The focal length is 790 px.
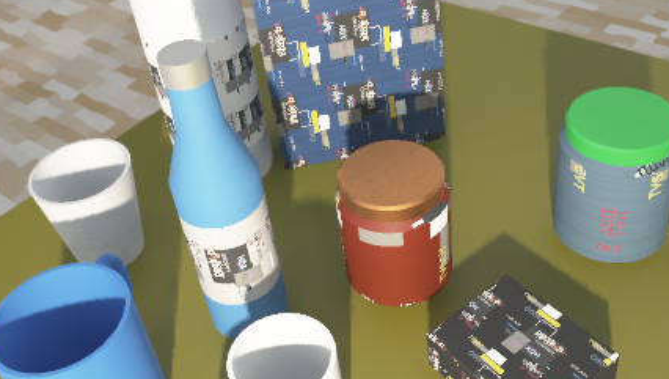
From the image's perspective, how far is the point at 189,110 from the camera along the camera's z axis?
0.470m

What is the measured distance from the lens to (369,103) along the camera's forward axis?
0.700 meters

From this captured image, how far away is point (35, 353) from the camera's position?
1.762ft

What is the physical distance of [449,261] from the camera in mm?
596

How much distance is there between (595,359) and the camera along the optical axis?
19.93 inches

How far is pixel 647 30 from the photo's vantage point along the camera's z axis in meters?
1.996

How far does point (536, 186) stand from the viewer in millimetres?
679

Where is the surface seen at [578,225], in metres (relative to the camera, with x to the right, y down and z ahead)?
(0.182, 0.026, 0.592)

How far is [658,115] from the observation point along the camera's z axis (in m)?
0.557

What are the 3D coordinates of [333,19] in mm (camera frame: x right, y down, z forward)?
(-1, -140, 640)

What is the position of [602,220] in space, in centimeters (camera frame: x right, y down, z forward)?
(19.4, 2.2, 57.5)

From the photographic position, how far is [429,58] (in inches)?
26.82
